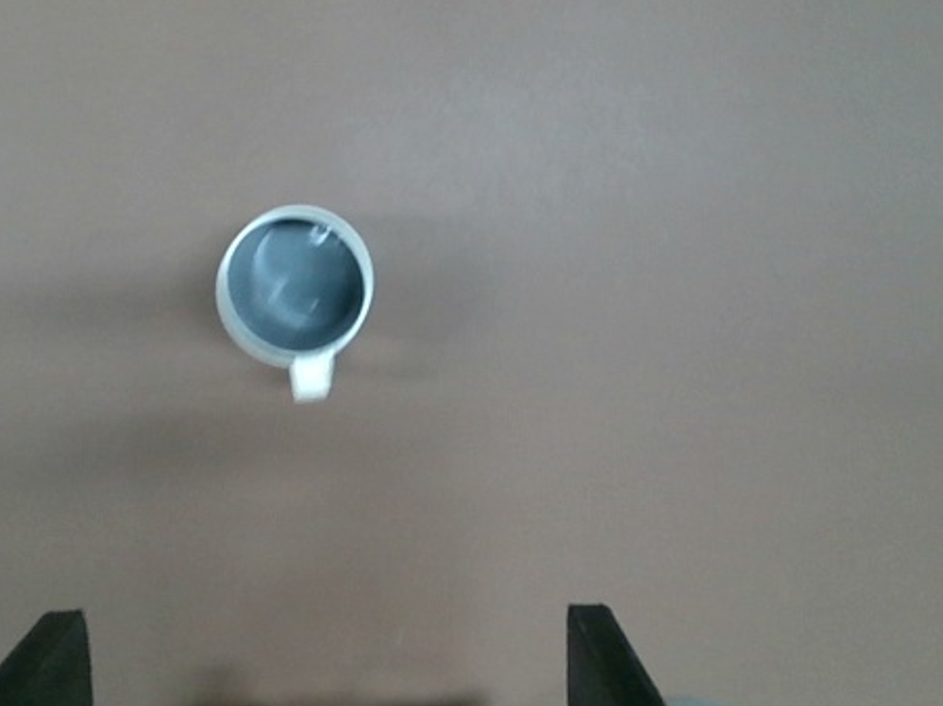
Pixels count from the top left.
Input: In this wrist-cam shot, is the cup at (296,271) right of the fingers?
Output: No.
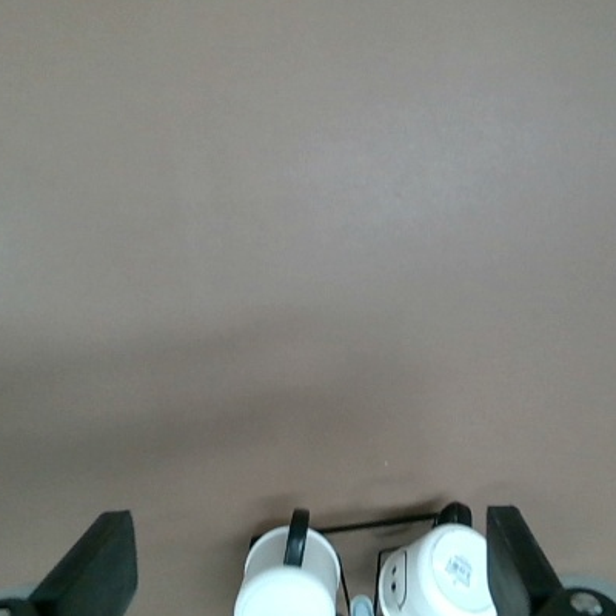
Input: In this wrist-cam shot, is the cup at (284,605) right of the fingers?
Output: No.
